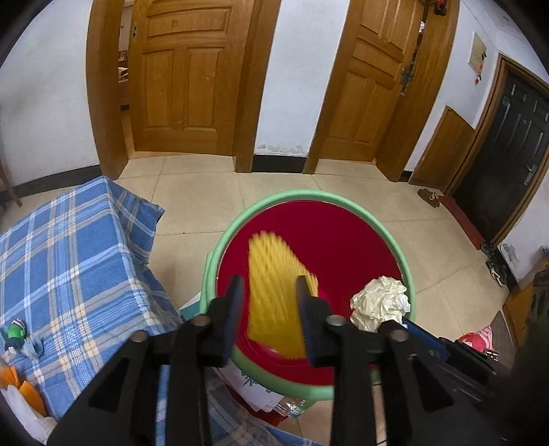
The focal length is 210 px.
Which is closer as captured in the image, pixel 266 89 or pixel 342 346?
pixel 342 346

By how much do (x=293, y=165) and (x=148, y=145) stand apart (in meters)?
1.063

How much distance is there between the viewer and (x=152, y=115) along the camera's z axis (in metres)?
1.125

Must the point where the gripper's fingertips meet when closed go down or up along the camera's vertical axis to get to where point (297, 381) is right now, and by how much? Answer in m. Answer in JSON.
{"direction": "down", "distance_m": 0.099}

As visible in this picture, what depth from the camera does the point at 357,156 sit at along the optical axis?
171.7cm

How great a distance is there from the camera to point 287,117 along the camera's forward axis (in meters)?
1.086

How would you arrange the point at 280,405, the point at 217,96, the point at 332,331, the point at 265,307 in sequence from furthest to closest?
the point at 217,96 > the point at 280,405 > the point at 265,307 > the point at 332,331

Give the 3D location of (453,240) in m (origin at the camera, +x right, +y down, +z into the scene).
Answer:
(1.489, 0.111, 1.255)

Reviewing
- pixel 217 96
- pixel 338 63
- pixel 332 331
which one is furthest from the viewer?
pixel 217 96

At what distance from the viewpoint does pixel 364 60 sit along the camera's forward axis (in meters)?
1.036

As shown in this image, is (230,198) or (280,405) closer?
(280,405)

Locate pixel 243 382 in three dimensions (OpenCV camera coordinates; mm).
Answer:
(-53, 295, 318)

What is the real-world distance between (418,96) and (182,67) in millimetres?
1746

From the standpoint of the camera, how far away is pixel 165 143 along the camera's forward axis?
4.209 ft

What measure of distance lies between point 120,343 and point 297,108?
4.056ft

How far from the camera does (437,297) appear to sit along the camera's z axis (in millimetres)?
851

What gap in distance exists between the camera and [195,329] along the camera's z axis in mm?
72

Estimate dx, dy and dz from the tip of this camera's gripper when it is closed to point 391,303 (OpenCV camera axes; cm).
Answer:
(9.0, 2.3, 0.3)

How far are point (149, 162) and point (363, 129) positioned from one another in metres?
1.688

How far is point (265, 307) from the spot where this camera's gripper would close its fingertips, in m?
0.023

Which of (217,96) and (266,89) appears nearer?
(266,89)

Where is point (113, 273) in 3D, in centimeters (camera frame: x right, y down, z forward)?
(-14.8, 4.4, 15.3)

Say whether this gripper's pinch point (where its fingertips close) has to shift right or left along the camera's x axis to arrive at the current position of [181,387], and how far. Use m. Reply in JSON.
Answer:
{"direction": "left", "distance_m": 0.026}

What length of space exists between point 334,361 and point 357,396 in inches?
0.93

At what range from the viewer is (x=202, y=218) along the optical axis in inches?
38.42

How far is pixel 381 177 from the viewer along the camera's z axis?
1652 mm

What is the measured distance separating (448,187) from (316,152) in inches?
72.23
